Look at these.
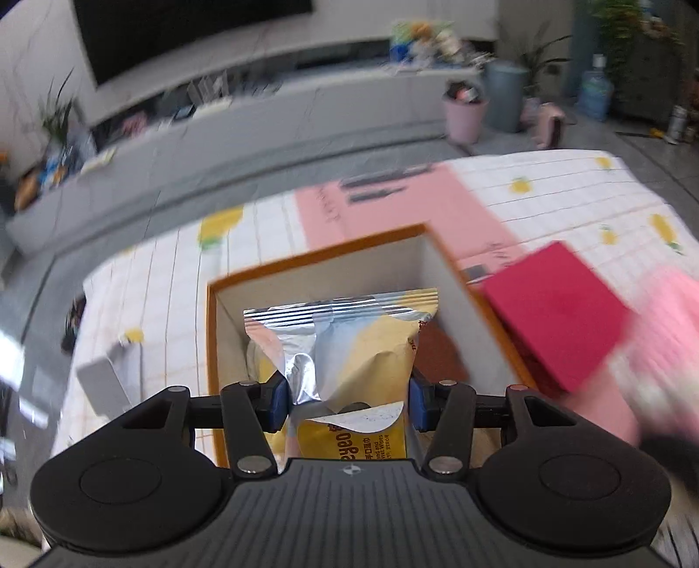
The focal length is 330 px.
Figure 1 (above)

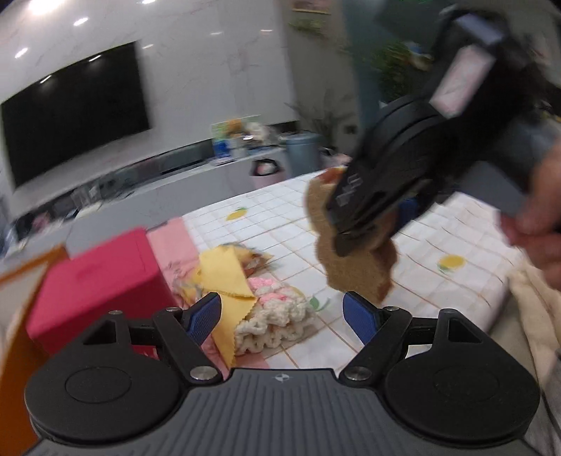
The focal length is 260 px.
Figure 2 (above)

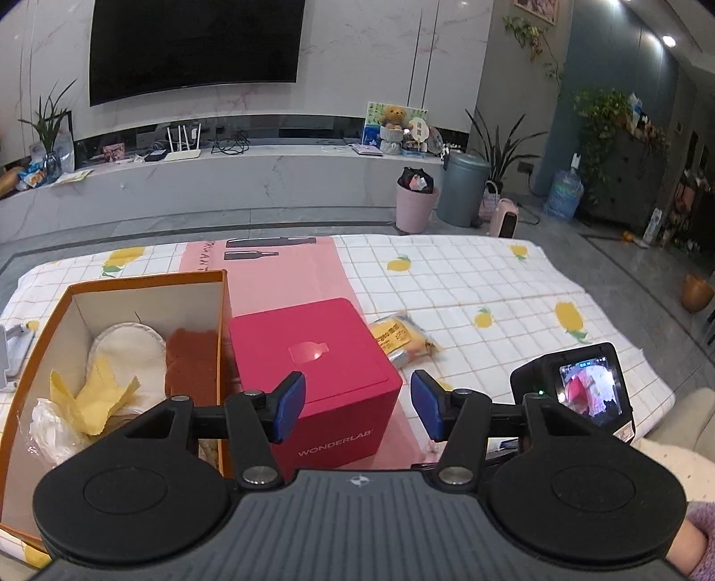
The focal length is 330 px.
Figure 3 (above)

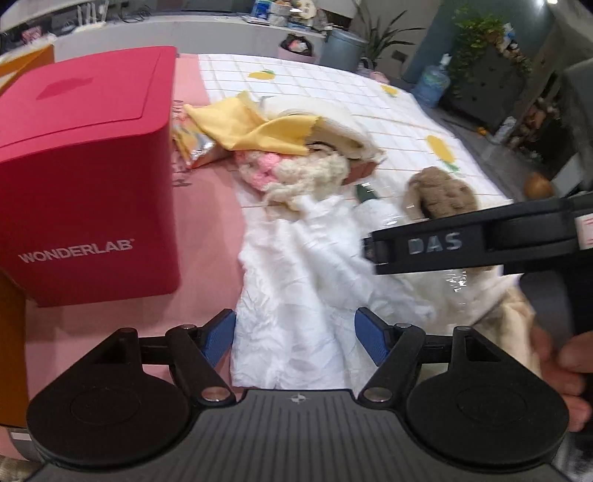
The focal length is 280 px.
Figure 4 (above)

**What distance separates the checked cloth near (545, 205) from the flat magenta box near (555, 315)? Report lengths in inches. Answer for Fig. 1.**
Approximately 13.2in.

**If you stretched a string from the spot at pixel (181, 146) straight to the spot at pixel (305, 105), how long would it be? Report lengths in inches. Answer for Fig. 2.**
Just about 43.1in.

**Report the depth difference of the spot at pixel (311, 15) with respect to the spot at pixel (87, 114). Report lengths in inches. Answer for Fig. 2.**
My estimate is 20.9in.

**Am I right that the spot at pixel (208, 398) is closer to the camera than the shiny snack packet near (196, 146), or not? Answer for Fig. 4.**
yes

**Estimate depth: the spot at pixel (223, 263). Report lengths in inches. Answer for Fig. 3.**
Somewhere near 21.1in.

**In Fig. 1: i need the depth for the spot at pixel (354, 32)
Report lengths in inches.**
Around 52.8in.

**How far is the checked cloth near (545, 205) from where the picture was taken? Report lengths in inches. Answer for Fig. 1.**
I'd estimate 16.9in.

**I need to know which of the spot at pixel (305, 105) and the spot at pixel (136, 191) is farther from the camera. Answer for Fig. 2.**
My answer is the spot at pixel (305, 105).

